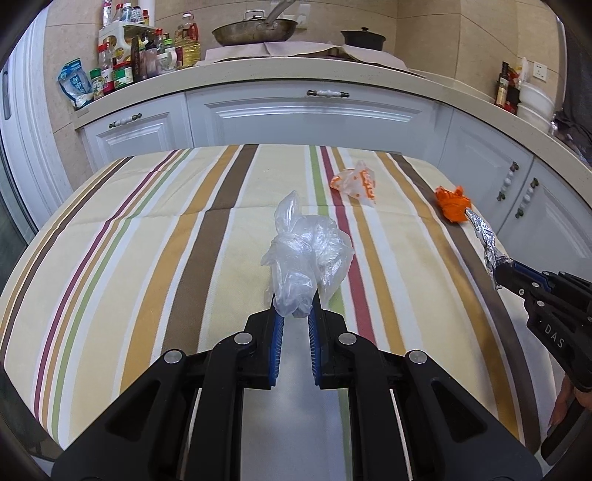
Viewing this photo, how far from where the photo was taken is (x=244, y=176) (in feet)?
1.030

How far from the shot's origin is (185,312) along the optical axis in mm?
159

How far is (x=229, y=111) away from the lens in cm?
54.1

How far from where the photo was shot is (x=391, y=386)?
0.201ft

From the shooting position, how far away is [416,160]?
0.401m

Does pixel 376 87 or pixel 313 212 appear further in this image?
pixel 376 87

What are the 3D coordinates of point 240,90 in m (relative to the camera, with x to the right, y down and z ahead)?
(-0.149, -0.395, 0.500)

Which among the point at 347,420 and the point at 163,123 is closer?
the point at 347,420

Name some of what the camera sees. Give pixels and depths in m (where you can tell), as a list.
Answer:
- foil [485, 236]: 0.158 m
- crumpled clear plastic bag [306, 252]
- pan [255, 29]
- striped tablecloth [147, 259]: 0.196 m

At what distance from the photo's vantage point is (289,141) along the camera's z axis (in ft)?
2.056

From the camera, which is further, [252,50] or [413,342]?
[252,50]

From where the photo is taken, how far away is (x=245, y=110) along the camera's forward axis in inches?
21.47

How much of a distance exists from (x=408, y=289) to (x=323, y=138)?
57.1cm

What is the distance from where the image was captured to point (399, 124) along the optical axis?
0.623m

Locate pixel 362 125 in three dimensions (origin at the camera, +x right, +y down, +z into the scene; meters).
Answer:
(0.199, -0.349, 0.617)

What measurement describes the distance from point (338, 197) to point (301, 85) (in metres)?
0.433

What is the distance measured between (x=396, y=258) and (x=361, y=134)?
564 millimetres

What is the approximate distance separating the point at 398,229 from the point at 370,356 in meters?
0.198
